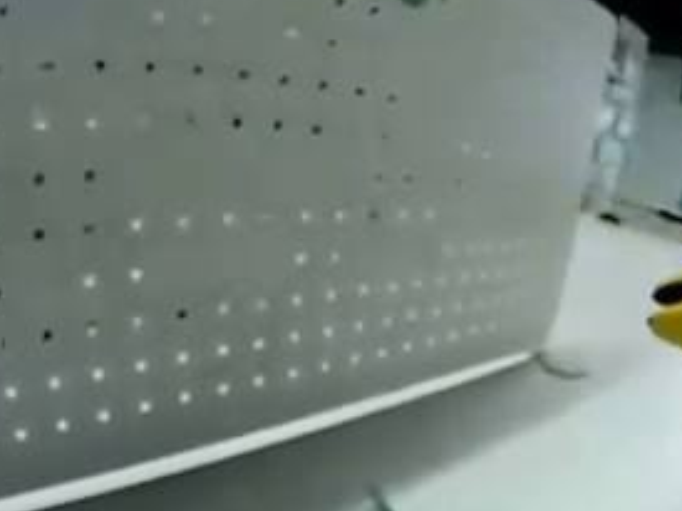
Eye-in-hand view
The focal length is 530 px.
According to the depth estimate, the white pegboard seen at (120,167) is 0.244 metres from the camera.
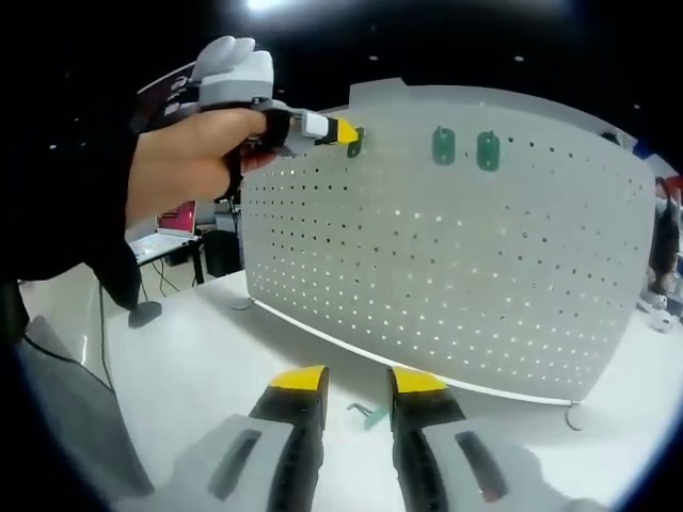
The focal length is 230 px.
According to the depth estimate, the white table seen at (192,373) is 0.249 metres from the camera.
